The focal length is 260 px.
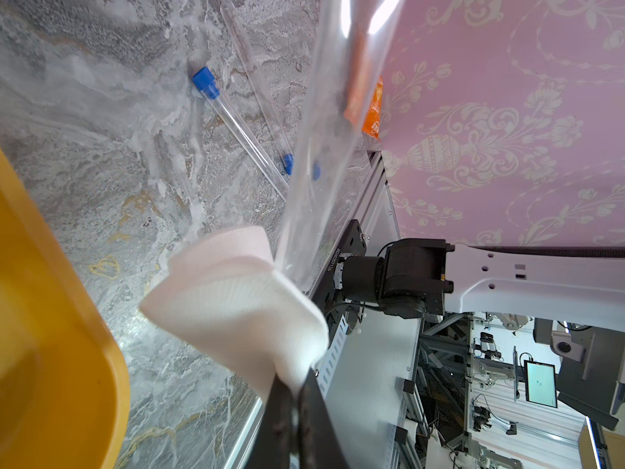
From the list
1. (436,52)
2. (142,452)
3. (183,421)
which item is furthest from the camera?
(436,52)

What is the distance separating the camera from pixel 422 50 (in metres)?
0.46

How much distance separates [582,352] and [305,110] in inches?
31.87

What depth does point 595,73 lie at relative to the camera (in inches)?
16.15

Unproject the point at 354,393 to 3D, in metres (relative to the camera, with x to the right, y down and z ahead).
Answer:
(0.069, 0.253, 0.455)

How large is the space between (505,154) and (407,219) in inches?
9.26

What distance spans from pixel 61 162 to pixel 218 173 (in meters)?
0.11

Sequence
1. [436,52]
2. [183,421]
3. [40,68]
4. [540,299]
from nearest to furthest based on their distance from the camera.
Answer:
[40,68], [183,421], [540,299], [436,52]

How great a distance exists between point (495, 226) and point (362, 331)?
38.5 centimetres

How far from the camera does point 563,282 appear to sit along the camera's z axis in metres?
0.27

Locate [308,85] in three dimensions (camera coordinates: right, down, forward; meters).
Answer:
(-0.007, -0.187, 0.351)

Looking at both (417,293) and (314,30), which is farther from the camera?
(314,30)

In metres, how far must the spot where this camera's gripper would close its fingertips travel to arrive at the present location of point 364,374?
0.45

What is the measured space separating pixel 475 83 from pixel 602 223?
354mm

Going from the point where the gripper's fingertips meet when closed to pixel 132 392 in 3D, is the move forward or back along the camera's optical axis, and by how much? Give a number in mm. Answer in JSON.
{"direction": "forward", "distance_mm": 72}

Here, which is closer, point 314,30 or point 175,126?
point 175,126

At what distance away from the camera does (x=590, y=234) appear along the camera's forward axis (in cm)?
55.3

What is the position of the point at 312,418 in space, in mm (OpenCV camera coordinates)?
(0, 46, 70)

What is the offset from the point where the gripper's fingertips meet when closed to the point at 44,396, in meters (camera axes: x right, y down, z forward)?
(-0.125, 0.026, 0.026)

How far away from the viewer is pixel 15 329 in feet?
0.39

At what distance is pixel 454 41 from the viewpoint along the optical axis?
0.44 metres

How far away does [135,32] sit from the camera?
170 mm

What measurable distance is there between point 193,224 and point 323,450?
0.18 meters

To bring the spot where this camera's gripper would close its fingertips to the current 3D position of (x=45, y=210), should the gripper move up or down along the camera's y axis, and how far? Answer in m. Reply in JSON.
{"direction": "up", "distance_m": 0.061}

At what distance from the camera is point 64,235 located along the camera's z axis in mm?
138

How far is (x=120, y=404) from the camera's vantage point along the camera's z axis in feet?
0.34

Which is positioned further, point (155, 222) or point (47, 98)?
point (155, 222)
